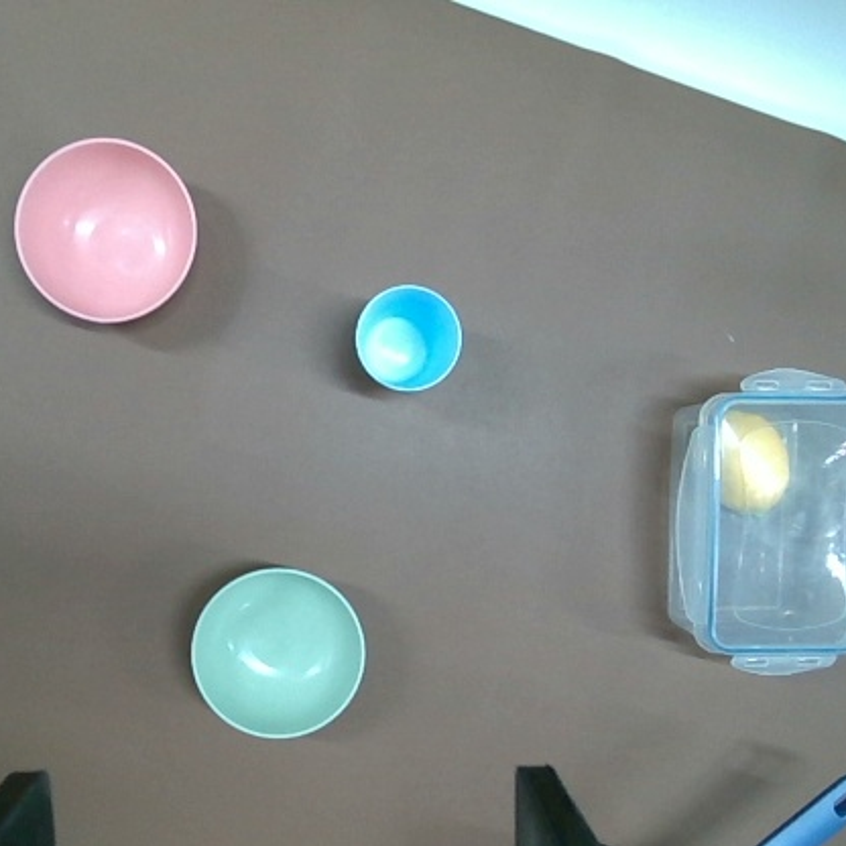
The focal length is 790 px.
### Should a rope on the green bowl at <277, 639> be pulled rightwards to centre it in the frame?
[A] yes
[B] no
[A] yes

### Suppose the green bowl at <277, 639> and a cup placed at the exact middle of the image trade positions. Which way does the green bowl at <277, 639> travel, left or right?
[A] left
[B] right
[B] right

